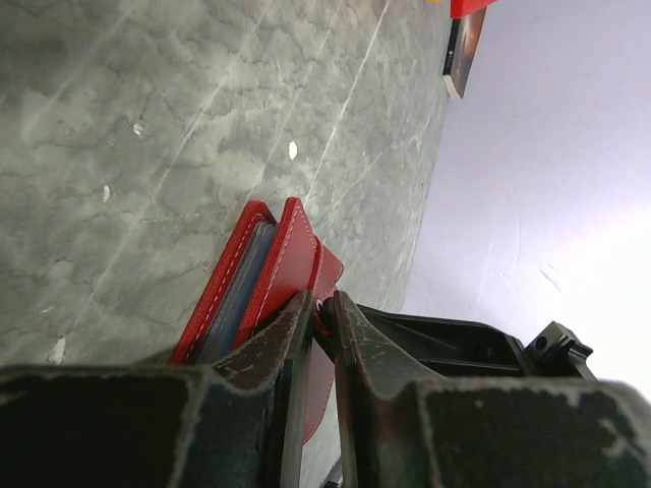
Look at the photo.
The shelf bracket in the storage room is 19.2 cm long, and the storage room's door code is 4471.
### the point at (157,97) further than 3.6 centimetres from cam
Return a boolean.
True

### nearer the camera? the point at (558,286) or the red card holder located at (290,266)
red card holder located at (290,266)

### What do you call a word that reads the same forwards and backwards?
A word that reads the same in both directions is called a palindrome.

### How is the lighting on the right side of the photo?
Very bright and overexposed

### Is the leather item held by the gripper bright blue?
No, the leather item at the gripper is red.

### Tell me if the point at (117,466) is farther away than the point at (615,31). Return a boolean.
False

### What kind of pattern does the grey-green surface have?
A marbled pattern with pale veins

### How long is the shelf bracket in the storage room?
The shelf bracket is 19.2 cm long.

